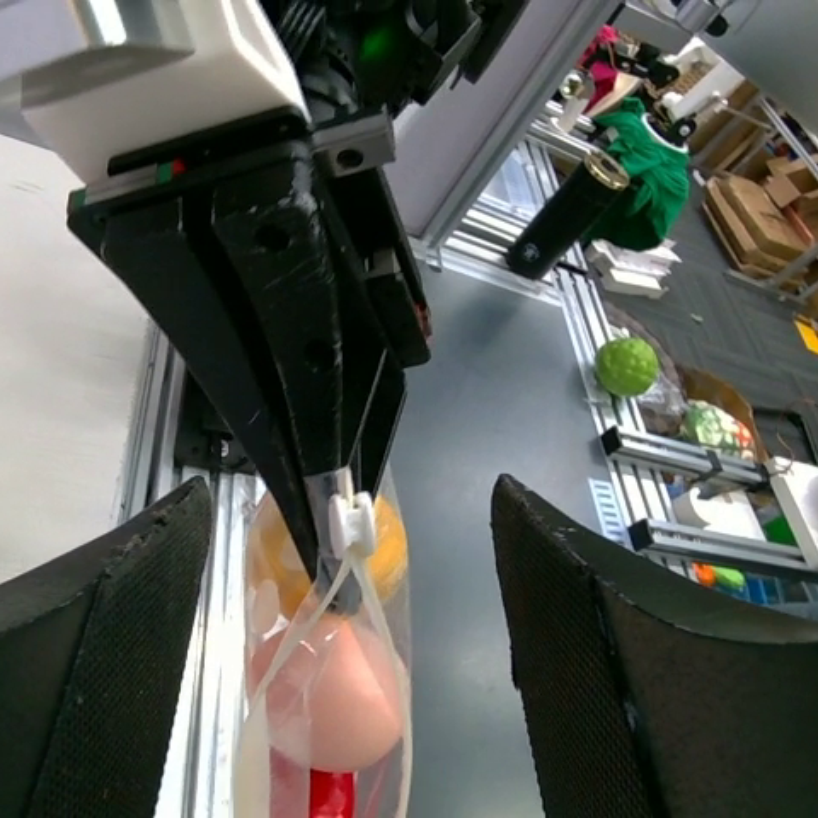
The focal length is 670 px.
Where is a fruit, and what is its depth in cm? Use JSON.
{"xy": [626, 365], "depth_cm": 81.7}
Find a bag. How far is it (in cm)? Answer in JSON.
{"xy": [326, 731], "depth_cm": 20.0}
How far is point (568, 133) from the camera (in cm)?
127.2
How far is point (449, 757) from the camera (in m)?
0.497
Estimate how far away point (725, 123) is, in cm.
395.8
